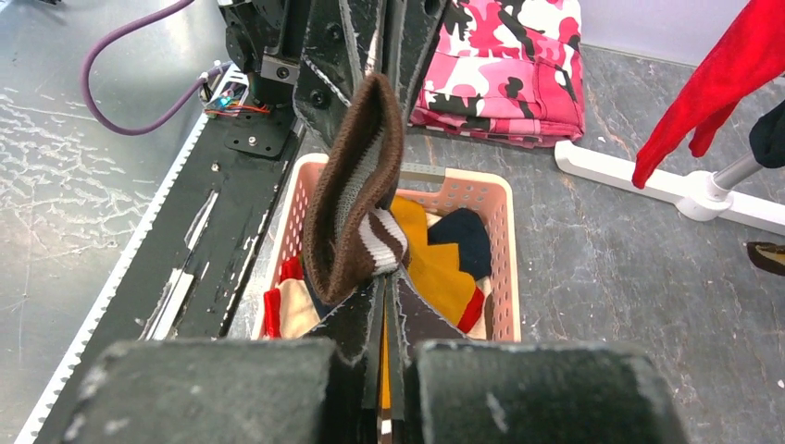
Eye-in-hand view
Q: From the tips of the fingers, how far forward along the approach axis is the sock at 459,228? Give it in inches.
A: 6.8
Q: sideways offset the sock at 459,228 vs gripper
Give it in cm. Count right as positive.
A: 7.2
